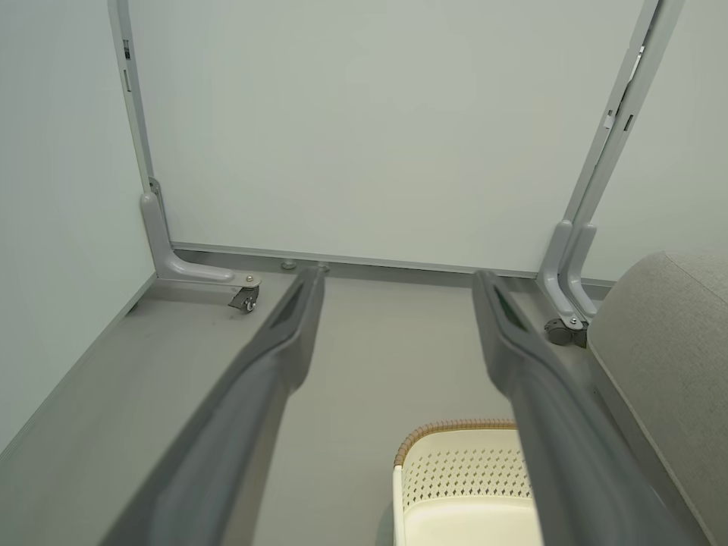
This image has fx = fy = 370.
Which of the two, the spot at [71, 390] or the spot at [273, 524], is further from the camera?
Probably the spot at [71, 390].
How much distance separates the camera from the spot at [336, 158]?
0.790 m.
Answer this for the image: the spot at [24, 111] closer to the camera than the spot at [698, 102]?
Yes.
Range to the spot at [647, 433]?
Roughly 0.515 m from the viewpoint.
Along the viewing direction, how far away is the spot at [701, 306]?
Its depth is about 0.472 m.
